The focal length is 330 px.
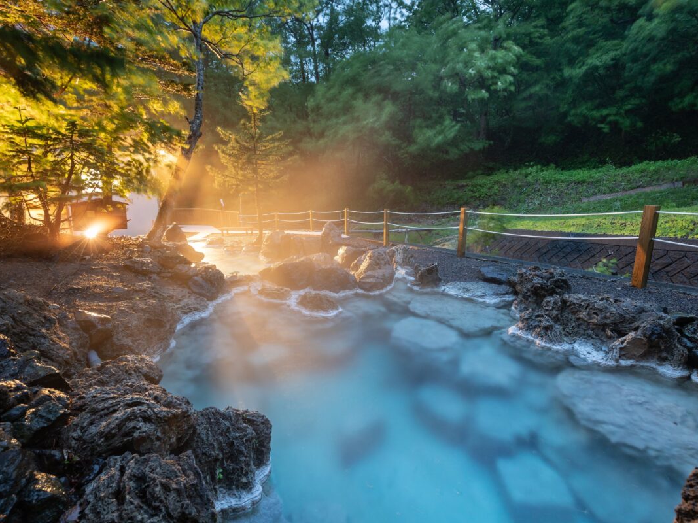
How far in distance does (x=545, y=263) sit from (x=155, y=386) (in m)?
6.75

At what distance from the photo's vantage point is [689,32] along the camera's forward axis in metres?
13.0

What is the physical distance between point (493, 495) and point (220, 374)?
3241 mm

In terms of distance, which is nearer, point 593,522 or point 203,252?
point 593,522

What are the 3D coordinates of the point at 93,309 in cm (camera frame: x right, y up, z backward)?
(-302, -57, -402)

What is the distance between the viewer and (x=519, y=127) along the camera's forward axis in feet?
70.4

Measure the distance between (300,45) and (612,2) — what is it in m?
18.4

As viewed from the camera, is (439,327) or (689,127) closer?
(439,327)

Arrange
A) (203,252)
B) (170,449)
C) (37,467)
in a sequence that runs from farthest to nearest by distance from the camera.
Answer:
(203,252) > (170,449) > (37,467)

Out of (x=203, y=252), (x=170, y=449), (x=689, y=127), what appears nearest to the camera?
(x=170, y=449)

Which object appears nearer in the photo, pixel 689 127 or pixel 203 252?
pixel 203 252

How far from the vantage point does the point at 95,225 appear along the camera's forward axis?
511 inches

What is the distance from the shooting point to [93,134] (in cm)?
400

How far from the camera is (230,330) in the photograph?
5.40 meters

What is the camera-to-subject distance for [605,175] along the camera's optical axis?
541 inches

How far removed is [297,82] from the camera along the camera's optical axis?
79.6 feet

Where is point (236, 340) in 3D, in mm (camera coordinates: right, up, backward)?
(-1704, -1203, -5112)

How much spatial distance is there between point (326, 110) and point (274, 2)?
890 centimetres

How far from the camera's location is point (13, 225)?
5.22 meters

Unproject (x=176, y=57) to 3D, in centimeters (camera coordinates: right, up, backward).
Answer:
(-751, 894, -1478)

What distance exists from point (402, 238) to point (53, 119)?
961 cm

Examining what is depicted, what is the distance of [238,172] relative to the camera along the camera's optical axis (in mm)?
14270

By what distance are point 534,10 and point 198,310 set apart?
24.9m
